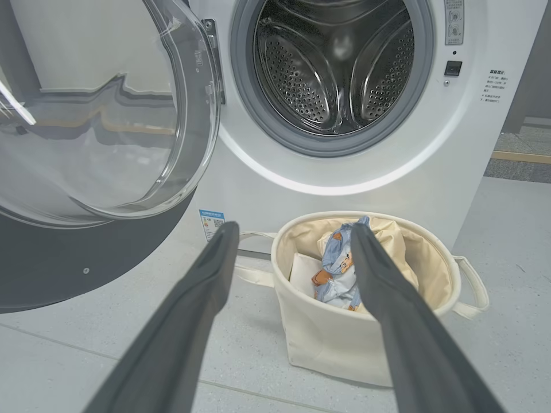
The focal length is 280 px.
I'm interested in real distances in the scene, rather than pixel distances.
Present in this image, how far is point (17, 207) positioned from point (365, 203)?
529 mm

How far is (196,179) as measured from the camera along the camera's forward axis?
0.405 metres

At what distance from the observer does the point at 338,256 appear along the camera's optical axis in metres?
0.493

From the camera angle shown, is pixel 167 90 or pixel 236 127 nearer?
pixel 167 90

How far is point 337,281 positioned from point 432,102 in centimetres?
34.9

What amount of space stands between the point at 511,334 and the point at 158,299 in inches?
31.67

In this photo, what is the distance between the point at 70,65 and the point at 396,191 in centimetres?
52.8

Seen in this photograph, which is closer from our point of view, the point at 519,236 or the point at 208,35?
the point at 208,35

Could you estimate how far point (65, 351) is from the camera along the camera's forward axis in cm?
60.8

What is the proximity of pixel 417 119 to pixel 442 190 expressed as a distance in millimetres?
148

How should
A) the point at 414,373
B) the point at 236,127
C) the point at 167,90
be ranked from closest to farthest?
the point at 414,373
the point at 167,90
the point at 236,127

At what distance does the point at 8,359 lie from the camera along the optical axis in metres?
0.602

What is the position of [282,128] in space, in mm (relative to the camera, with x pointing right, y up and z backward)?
(15, 157, -571)

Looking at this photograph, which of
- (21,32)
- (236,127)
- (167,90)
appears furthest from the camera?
(236,127)

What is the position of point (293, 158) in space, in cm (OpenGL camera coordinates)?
(3.7, 10.2, -59.5)

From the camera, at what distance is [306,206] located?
2.075 feet

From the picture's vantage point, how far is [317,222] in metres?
0.593

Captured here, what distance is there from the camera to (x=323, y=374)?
0.517 meters

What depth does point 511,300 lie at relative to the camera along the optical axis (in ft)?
2.008

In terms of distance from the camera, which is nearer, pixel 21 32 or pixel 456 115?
pixel 21 32

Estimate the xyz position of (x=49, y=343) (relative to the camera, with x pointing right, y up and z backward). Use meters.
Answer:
(-0.482, -0.293, -0.628)

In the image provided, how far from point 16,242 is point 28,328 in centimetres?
53.9

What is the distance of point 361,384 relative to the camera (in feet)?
1.617
